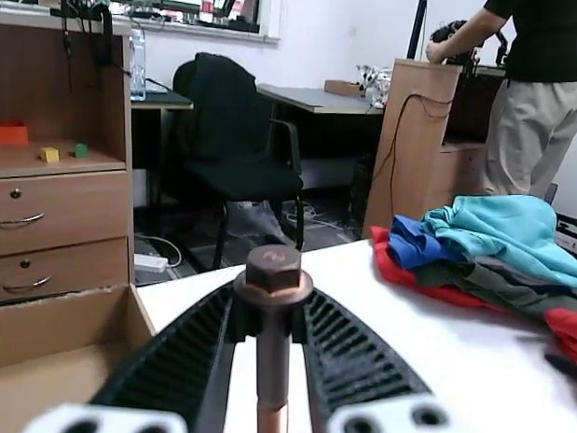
Q1. what depth is the copper bolt at (x=273, y=272) at
Answer in m. Tell me briefly.
A1. Approximately 0.1 m.

Q2. Okay, how far behind pixel (x=100, y=272) does pixel (x=383, y=104) sit in m? Tell me briefly.
A2. About 1.1 m further away.

Q3. Tell me the distance between the camera and pixel (x=166, y=256). Answer in m. Tell me briefly.
A3. Roughly 2.0 m.

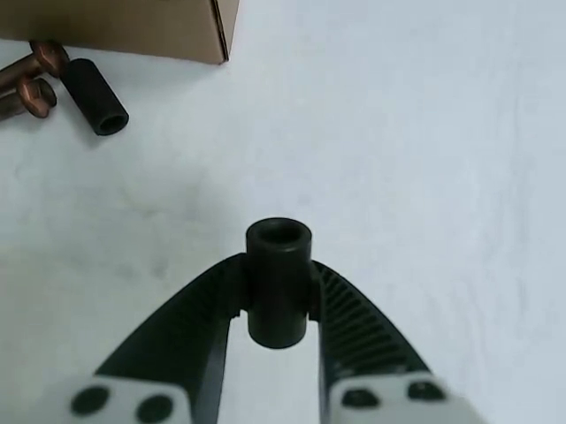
Q4. what depth is pixel (x=476, y=341) at
Answer in m. Tell me briefly.
A4. Approximately 0.2 m.

Q5. Tell me the distance between the camera and pixel (x=344, y=125). Answer in m. Tell me briefly.
A5. Roughly 0.2 m.

